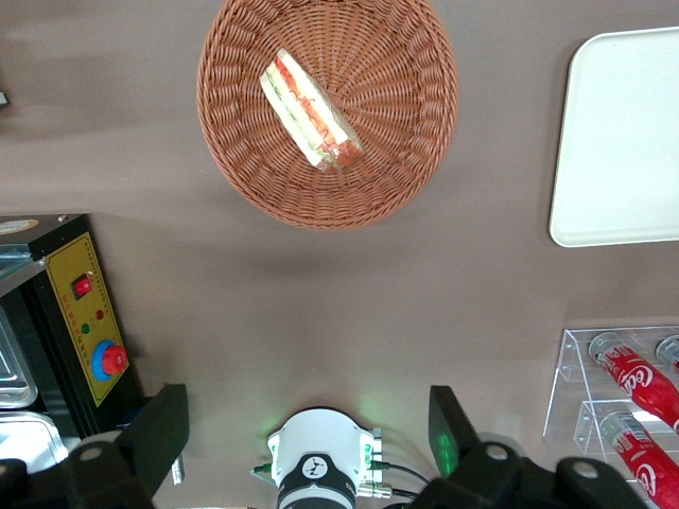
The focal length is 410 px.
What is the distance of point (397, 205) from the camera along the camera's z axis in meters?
0.507

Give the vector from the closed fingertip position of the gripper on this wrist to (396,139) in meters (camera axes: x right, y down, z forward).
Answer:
(0.080, -0.204, 0.352)

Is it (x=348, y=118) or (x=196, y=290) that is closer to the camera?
(x=348, y=118)

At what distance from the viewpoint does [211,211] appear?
0.572 meters

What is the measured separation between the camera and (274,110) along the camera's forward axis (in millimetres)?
501

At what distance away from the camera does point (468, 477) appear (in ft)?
0.309

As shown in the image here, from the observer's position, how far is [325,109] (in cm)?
41.8

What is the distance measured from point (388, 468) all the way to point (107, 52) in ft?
2.516

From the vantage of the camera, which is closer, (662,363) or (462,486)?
(462,486)

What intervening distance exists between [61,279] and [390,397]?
20.49 inches

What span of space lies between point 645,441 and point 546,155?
0.410 meters

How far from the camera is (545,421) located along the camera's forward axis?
0.722 meters

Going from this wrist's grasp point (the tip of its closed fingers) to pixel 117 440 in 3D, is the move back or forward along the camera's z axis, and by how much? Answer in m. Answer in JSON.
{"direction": "back", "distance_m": 0.049}

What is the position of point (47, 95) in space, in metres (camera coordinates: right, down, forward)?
(-0.370, -0.206, 0.512)

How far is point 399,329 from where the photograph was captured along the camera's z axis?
0.647m

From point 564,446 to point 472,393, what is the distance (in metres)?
0.222

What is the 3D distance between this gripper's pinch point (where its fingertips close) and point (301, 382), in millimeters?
554

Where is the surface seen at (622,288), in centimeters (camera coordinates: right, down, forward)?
(41.9, 4.3, 61.2)

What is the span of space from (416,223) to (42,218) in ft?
1.669

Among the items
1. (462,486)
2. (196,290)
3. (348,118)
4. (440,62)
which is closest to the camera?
(462,486)

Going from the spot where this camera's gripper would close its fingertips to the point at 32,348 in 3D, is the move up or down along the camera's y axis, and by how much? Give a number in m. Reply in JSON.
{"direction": "down", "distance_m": 0.058}

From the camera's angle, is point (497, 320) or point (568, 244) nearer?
point (568, 244)

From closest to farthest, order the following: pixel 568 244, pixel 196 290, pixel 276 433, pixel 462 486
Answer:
pixel 462 486 < pixel 568 244 < pixel 196 290 < pixel 276 433

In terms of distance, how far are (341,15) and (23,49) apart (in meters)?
0.381

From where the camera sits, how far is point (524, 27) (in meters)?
0.474

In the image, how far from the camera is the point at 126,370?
661 mm

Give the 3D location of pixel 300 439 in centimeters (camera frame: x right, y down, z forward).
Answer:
(-6.7, 28.8, 65.9)
